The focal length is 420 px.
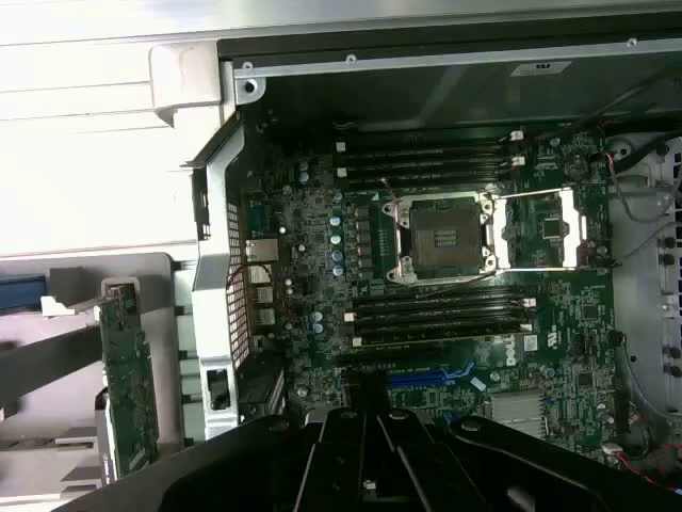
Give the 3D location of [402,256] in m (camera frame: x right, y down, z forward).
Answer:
(0.052, -0.004, 0.351)

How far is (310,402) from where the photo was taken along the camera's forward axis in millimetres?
357

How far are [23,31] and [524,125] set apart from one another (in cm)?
44.0

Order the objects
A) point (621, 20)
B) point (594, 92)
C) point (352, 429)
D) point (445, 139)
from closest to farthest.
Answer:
point (352, 429)
point (621, 20)
point (594, 92)
point (445, 139)

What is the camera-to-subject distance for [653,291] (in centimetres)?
37.5

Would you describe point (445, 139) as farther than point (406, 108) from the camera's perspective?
Yes

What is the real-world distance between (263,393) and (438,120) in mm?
244

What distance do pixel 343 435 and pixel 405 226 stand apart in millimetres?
270

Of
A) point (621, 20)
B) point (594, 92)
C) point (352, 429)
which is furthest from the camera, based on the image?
point (594, 92)

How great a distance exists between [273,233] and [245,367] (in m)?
0.11

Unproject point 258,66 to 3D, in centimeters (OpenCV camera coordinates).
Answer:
(-3.9, -9.4, 20.1)

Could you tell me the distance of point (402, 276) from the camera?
35.2cm

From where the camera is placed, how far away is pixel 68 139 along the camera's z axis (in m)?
0.37

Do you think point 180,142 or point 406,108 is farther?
point 406,108

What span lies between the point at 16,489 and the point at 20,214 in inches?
9.55

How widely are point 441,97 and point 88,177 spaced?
0.31m

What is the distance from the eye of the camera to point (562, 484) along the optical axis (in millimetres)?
81

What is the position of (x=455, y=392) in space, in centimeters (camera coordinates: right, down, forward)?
(9.9, 11.2, 35.8)

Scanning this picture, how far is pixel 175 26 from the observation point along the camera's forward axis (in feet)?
1.20

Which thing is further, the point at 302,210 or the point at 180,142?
the point at 302,210

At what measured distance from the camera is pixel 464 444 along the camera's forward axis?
96mm

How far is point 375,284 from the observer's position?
13.92 inches

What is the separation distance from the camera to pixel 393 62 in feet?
0.66
